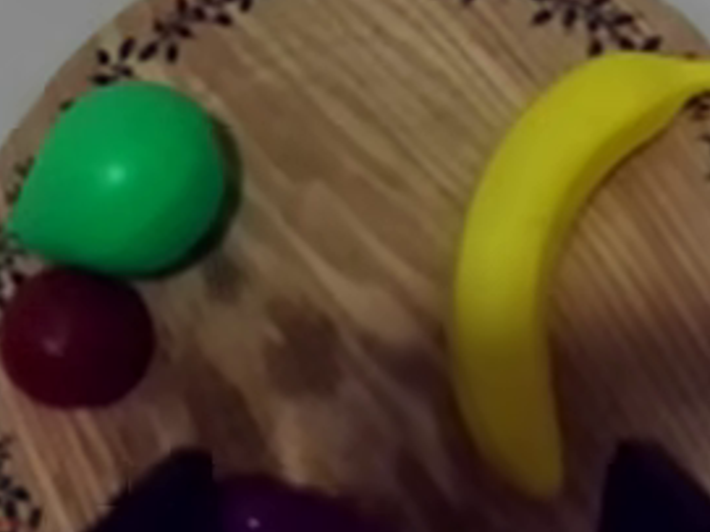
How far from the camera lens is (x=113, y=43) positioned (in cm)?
37.5

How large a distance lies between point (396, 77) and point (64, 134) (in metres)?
0.115

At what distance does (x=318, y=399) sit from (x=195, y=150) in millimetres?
88

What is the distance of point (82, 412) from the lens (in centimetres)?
34.4

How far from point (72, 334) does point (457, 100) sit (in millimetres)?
148

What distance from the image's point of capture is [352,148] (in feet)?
1.134

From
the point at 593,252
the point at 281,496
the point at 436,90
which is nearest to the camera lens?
the point at 281,496

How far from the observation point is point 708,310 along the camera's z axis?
29.6cm

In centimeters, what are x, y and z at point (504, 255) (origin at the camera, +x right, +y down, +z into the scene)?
(4.2, -0.3, 28.6)

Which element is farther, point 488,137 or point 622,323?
point 488,137

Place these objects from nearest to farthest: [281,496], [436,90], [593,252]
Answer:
[281,496] → [593,252] → [436,90]

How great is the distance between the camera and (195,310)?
0.345 meters

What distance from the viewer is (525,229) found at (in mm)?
287

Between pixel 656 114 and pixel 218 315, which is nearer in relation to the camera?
pixel 656 114

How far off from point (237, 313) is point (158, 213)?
0.050 m

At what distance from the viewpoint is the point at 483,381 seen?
28.4cm

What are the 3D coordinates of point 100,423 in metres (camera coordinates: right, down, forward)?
(-0.088, 0.054, 0.342)

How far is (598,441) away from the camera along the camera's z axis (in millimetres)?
298

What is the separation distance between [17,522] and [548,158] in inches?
8.44

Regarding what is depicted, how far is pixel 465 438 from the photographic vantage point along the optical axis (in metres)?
0.311

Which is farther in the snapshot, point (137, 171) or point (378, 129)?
point (378, 129)

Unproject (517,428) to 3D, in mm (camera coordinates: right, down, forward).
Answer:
(46, 46, 284)

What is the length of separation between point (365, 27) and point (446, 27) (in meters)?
0.029
